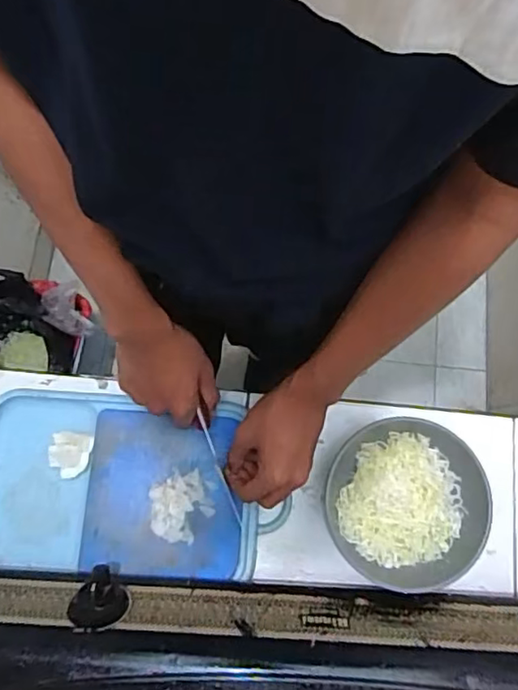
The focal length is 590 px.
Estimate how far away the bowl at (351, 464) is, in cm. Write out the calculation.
Edge pixels: (407, 417), (407, 591)
Physical size ≈ 18.0 cm
Apparent size = 591 − 417 = 174 px
Distance from the camera = focal length × physical size ÷ apparent size = 590 × 18.0 ÷ 174 = 61.0 cm
